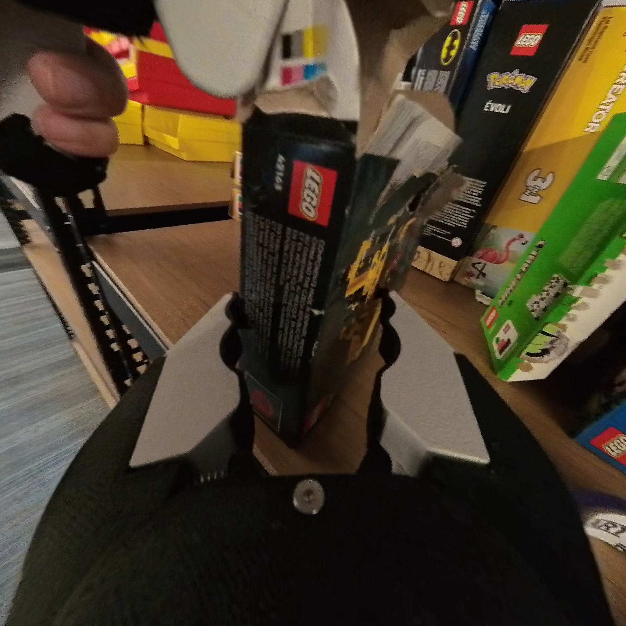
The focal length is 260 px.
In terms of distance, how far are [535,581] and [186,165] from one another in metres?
0.834

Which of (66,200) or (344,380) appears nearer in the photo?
(344,380)

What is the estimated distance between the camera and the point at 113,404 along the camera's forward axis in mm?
1214

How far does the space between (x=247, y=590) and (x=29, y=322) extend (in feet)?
7.936

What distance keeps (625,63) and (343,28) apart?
31.7cm

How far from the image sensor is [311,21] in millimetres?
72

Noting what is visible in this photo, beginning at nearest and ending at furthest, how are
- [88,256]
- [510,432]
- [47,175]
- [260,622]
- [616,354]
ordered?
[260,622]
[510,432]
[47,175]
[616,354]
[88,256]

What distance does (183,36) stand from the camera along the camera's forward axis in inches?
2.61

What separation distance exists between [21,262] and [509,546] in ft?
10.607

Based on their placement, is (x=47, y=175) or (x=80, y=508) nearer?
(x=80, y=508)

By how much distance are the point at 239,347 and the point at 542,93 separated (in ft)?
1.152

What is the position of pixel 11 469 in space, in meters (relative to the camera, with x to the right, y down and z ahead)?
(-1.212, 0.629, 1.070)

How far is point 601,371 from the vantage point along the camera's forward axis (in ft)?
0.682

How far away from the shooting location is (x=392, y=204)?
97 mm

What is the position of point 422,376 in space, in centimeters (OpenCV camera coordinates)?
(3.4, 1.9, 8.1)

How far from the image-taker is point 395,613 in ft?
0.124

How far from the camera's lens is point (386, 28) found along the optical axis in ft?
0.265

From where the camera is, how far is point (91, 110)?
0.106 m

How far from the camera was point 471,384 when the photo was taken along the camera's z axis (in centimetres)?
7.8

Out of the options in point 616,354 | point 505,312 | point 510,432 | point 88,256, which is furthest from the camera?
point 88,256

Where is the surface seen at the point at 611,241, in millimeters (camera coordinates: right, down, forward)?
(179, -43, 158)

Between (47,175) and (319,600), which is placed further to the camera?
(47,175)

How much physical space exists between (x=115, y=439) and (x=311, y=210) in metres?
0.078
